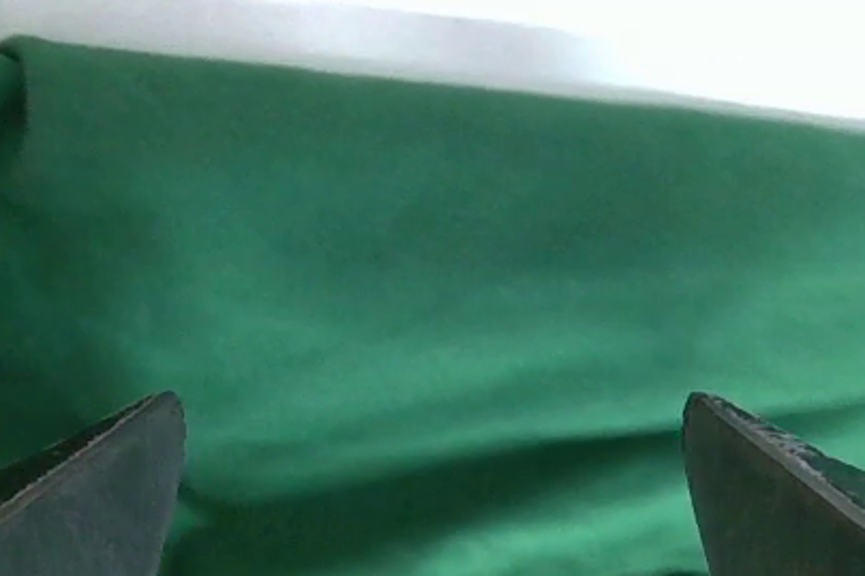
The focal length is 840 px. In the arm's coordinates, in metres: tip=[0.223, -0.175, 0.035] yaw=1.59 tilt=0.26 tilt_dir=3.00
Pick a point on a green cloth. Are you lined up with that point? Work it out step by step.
Green cloth: pixel (431, 311)
Spot straight below the gripper: (420, 388)
Offset right in the picture ≈ 0.002 m
Offset up in the picture ≈ 0.017 m
Picture right, in the arm's axes = (cos(yaw), sin(yaw)) = (cos(1.59), sin(1.59)) = (-0.019, 1.000)
Picture up, in the arm's axes = (-sin(yaw), cos(yaw)) = (-1.000, -0.019)
Move = offset right × picture right + offset up × picture up = 0.002 × (-0.019, 1.000) + 0.017 × (-1.000, -0.019) = (-0.017, 0.002) m
Goal = tip + move = (0.223, -0.175) + (-0.017, 0.002) = (0.206, -0.173) m
Length of the move = √((-0.017)² + 0.002²) = 0.017 m
Lined up (within 0.02 m)? 0.017 < 0.02, so yes
